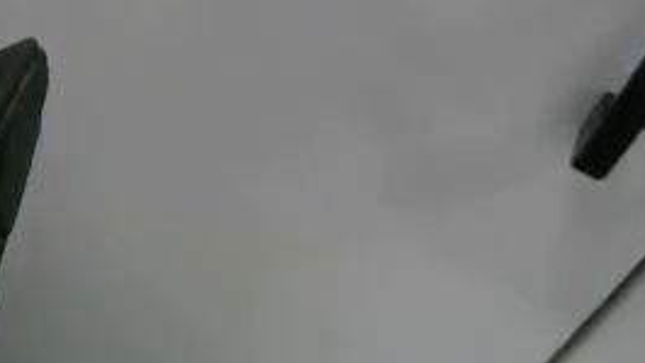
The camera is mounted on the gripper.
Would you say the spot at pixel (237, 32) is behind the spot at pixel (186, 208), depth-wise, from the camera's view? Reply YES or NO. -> NO
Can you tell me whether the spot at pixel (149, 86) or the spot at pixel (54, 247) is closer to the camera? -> spot at pixel (149, 86)
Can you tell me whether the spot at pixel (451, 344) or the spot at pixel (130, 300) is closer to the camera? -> spot at pixel (451, 344)
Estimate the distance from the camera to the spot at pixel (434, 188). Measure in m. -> 0.312
